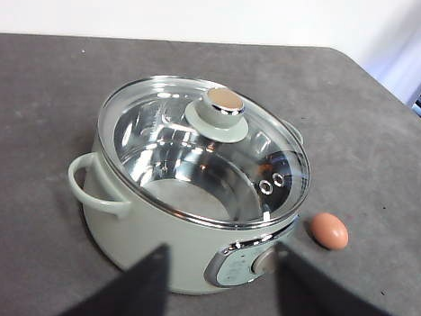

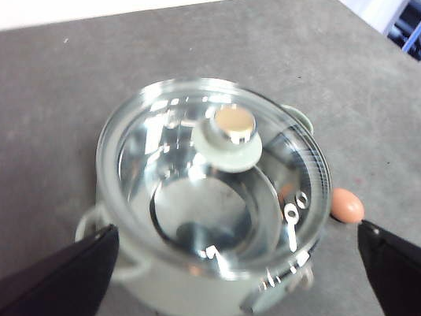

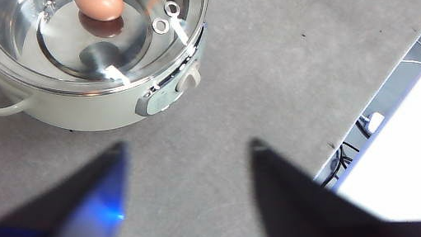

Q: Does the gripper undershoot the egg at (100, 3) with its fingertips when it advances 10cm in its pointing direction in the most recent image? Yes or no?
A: Yes
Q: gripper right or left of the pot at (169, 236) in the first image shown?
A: Right
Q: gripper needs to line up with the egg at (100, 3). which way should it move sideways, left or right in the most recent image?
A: Left
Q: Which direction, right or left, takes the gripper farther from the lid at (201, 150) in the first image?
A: Right
